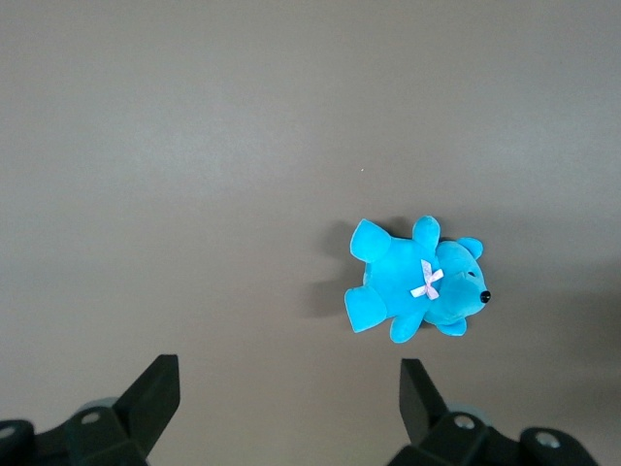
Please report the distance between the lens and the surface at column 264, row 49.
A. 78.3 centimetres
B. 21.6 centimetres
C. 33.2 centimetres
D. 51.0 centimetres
D. 51.0 centimetres
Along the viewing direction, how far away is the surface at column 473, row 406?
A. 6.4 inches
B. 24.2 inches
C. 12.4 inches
B. 24.2 inches
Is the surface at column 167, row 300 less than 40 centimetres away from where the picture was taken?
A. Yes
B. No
B. No
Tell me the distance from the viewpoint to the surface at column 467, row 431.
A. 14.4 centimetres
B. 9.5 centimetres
B. 9.5 centimetres
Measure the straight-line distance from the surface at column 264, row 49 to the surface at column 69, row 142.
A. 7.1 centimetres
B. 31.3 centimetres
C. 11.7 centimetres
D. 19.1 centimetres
B. 31.3 centimetres
